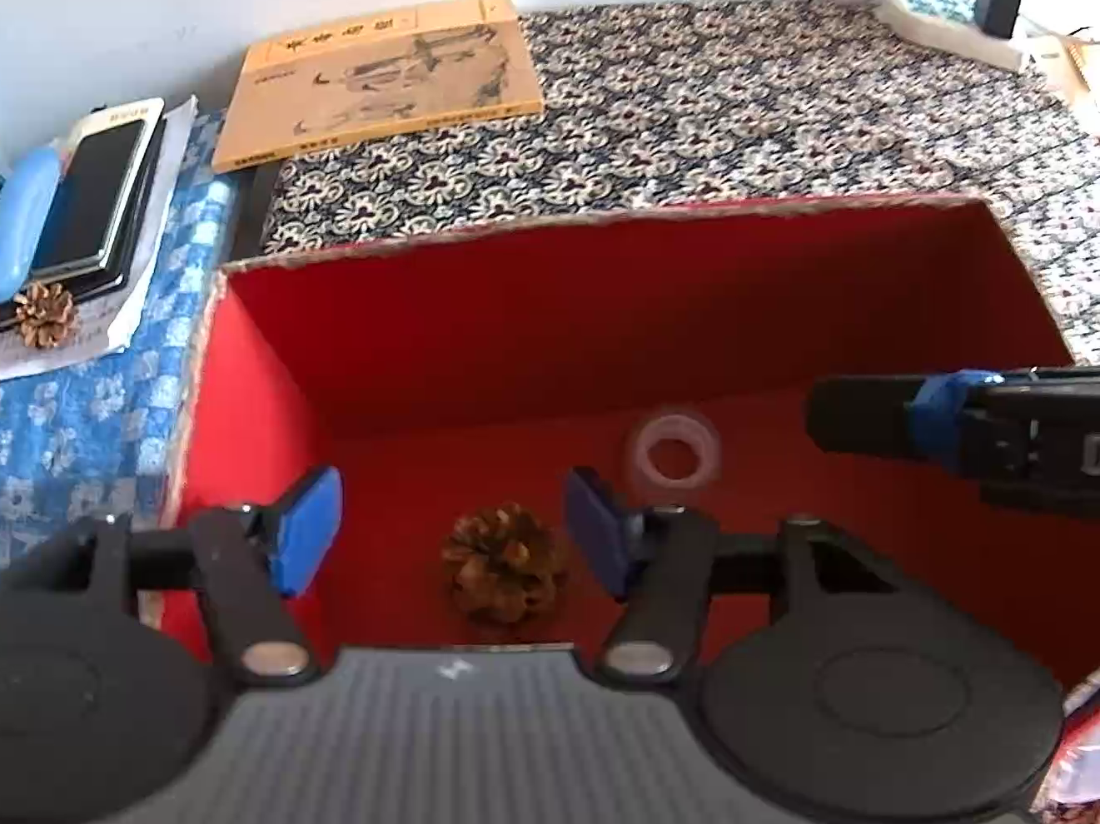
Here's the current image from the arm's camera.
Q: Teleop here, how wide is the pine cone so I can set the jaws? [m]
A: 0.042
Q: Based on this photo, what's the distance between the phone at (x=100, y=199) and the blue case at (x=17, y=224)? [m]
A: 0.074
Q: depth of the blue case
[m]
A: 0.389
Q: From the camera, how far is the yellow book? [m]
A: 0.444
Q: Identify whichever of the blue checked cloth and the phone lies farther from the camera.
A: phone
